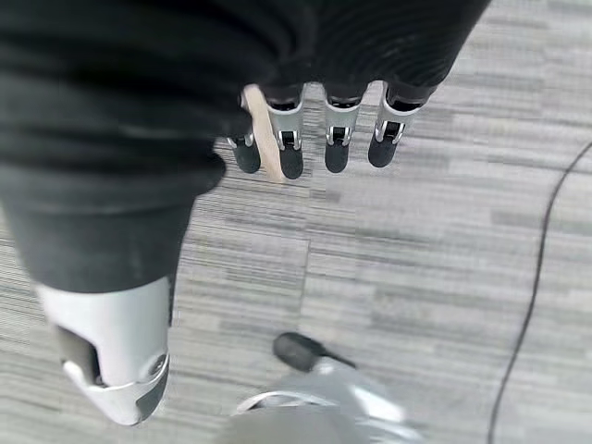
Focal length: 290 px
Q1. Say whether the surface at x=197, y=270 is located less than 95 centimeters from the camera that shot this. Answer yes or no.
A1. yes

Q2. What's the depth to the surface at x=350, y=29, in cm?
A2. 6.5 centimeters

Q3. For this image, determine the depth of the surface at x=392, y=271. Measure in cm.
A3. 59.2 centimeters

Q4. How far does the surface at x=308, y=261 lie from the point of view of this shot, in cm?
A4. 60.5 centimeters

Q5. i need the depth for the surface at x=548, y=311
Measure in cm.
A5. 57.0 centimeters

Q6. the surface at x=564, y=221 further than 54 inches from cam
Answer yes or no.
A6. no

